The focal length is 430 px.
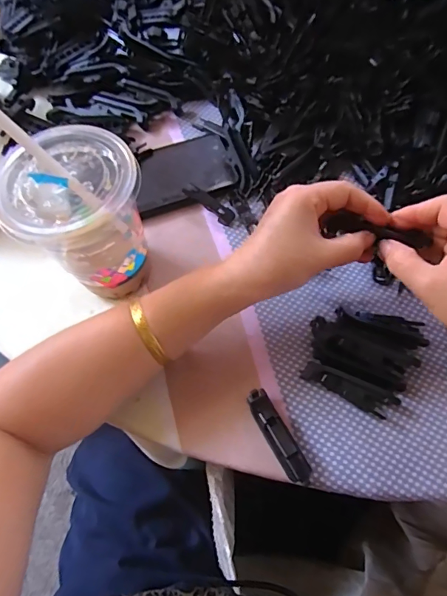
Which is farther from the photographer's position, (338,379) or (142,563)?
(142,563)

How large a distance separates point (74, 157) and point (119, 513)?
413mm

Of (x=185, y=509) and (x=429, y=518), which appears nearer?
(x=185, y=509)

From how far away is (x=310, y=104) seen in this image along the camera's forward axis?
0.420 m

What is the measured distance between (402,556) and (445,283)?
1.708ft

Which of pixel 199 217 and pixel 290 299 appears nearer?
pixel 290 299

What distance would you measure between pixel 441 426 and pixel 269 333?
0.495 ft

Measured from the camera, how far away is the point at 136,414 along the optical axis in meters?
0.341

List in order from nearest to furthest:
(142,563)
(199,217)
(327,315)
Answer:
(327,315), (199,217), (142,563)

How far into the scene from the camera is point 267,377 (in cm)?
34.3

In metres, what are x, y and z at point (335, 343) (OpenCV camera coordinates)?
(0.087, 0.035, 0.325)

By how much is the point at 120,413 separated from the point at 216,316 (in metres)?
0.114

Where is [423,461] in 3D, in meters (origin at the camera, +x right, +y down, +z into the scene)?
(0.149, 0.122, 0.308)

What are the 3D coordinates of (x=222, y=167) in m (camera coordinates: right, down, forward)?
(0.000, -0.130, 0.434)

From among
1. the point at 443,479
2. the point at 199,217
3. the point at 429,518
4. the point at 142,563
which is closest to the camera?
the point at 443,479

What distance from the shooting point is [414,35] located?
388 mm

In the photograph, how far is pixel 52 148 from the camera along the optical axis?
31.1cm

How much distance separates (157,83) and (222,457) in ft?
1.288

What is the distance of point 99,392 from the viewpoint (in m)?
0.300

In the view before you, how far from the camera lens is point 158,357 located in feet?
1.029

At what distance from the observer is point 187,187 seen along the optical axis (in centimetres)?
41.9

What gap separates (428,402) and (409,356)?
0.045m

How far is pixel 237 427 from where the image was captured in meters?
0.330
